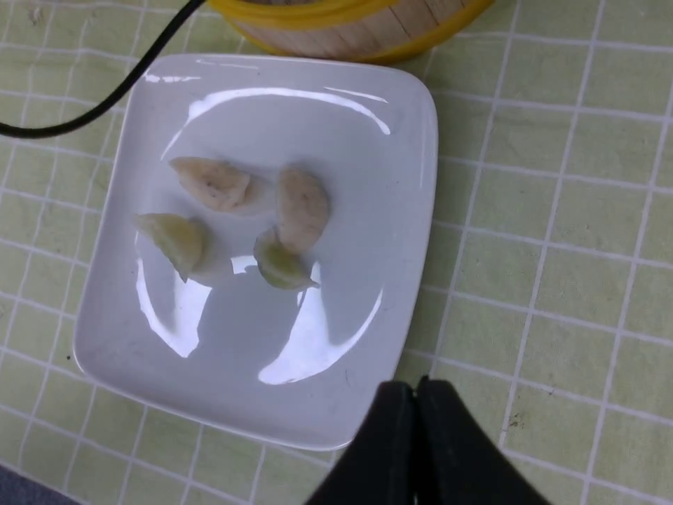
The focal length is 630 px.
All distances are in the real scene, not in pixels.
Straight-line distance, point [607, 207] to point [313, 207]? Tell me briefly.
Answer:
Around 174 mm.
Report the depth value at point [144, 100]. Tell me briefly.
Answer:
Point [144, 100] sits about 463 mm away.
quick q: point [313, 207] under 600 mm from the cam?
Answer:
yes
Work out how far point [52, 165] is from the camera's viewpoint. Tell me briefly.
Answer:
519 mm.
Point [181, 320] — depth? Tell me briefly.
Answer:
I'd say 441 mm.
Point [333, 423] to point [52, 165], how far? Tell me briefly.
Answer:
Around 310 mm, point to point.
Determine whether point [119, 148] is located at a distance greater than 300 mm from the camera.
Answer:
yes
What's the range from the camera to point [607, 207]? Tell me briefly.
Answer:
It's about 340 mm away.
